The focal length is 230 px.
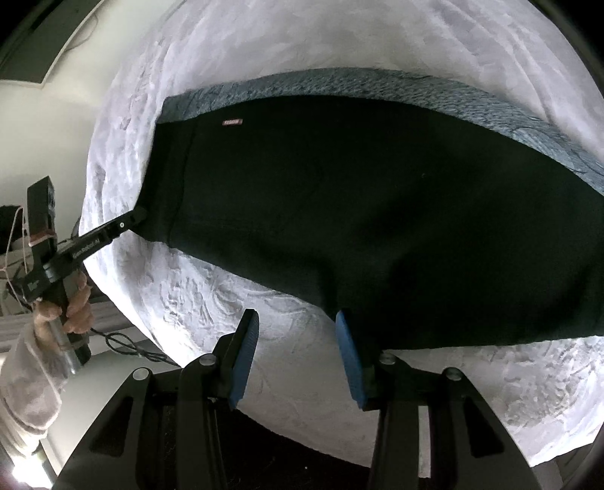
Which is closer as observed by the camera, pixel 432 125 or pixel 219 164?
pixel 432 125

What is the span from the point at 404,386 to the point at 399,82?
0.18m

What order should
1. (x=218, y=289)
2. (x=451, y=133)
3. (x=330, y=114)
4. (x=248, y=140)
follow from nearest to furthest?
1. (x=451, y=133)
2. (x=330, y=114)
3. (x=248, y=140)
4. (x=218, y=289)

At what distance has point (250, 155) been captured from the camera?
17.0cm

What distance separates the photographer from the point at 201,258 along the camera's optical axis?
0.20 metres

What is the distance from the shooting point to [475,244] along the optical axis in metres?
0.12

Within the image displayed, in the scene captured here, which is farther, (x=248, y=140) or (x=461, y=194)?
(x=248, y=140)

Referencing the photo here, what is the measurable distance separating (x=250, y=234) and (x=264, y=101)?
0.11m

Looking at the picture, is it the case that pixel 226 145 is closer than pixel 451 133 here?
No

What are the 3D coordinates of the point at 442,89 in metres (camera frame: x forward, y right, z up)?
(0.104, 0.102, 0.117)

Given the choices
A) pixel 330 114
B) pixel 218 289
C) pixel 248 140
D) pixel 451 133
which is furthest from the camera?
pixel 218 289

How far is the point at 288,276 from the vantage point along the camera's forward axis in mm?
167

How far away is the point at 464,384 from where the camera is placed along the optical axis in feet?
0.18

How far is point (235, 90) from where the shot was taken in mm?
167

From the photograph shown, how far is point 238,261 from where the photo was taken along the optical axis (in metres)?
0.18

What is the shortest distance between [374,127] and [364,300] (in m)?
0.12

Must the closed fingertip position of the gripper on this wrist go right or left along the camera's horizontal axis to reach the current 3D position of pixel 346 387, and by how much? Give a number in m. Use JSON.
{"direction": "right", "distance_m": 0.037}

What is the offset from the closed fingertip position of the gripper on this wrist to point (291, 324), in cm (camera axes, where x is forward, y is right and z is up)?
(4.5, -0.5, -1.6)

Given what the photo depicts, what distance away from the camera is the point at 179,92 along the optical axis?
23.2 centimetres

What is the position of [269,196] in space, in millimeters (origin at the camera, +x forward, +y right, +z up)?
(168, -20, 45)

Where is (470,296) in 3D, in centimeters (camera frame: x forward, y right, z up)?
(11.6, 11.2, -2.6)

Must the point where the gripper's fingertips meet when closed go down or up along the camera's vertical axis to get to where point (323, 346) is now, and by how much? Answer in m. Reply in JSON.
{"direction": "down", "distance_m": 0.031}

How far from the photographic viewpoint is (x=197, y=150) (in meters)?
0.20

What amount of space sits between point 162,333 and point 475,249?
0.31 meters

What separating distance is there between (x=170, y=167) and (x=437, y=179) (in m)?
0.25

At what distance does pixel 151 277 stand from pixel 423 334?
0.28 meters

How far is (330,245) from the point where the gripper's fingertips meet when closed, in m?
0.05
